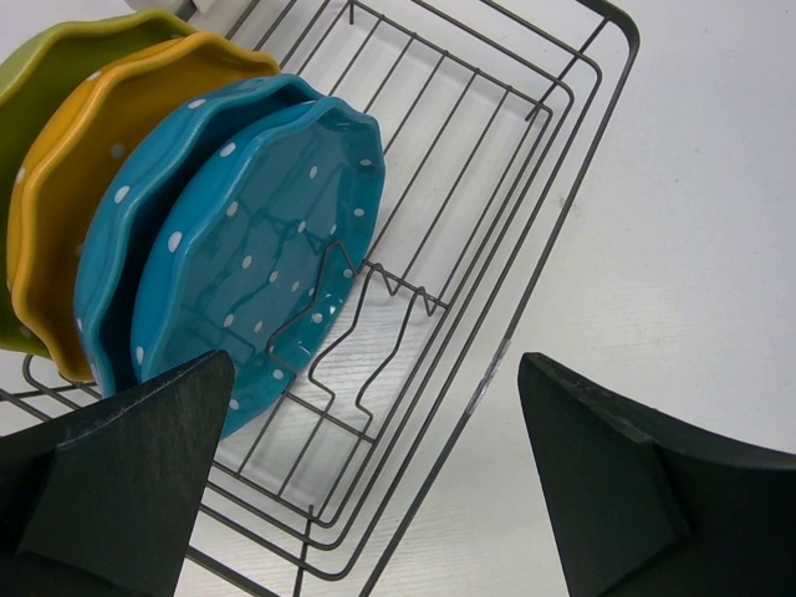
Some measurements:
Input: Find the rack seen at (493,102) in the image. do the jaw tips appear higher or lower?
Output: Lower
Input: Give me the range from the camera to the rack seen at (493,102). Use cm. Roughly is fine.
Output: 41 cm
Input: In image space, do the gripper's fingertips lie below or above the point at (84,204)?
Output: Below
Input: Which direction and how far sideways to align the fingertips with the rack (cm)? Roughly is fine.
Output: Right 9 cm
